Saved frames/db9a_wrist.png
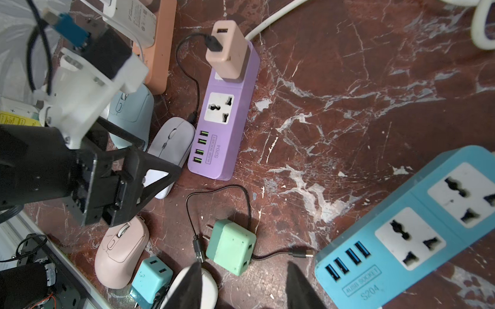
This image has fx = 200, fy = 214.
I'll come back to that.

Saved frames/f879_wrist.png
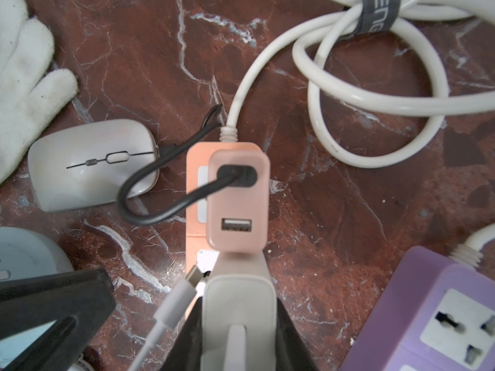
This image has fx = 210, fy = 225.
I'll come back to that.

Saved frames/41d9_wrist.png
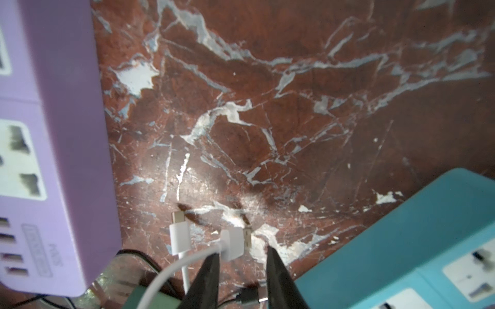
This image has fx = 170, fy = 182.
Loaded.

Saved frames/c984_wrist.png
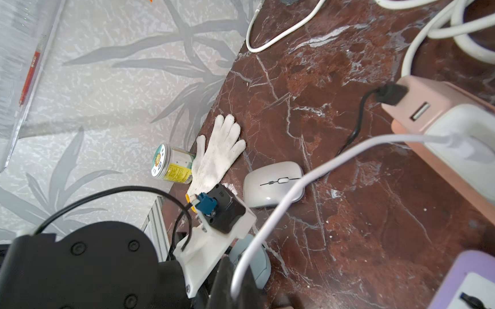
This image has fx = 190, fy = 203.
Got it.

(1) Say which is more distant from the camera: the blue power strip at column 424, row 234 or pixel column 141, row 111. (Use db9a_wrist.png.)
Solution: Pixel column 141, row 111, by depth.
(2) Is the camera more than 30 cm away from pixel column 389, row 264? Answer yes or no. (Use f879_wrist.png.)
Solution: No
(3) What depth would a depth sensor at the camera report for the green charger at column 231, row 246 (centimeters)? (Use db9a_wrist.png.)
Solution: 20.9 cm.
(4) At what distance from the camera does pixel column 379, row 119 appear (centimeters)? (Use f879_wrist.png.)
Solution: Roughly 15.4 cm from the viewpoint.
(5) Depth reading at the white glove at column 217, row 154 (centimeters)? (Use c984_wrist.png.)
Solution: Depth: 42.2 cm.
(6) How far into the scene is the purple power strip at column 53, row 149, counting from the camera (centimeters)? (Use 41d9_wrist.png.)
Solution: Maybe 7.2 cm.
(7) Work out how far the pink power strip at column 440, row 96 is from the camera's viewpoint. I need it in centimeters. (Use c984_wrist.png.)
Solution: Looks like 14.5 cm.
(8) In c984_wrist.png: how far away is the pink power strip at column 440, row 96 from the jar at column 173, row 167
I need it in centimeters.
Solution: Straight line: 42.9 cm.
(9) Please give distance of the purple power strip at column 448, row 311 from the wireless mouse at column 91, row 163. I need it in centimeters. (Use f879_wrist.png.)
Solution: It's about 24.2 cm.
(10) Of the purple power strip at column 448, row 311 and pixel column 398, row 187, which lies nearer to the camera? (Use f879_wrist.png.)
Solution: I'd say the purple power strip at column 448, row 311.
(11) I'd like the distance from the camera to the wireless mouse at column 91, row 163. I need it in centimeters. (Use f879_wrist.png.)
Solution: I'd say 14.4 cm.
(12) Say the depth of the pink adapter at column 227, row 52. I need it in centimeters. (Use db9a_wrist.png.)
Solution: Looks like 19.2 cm.
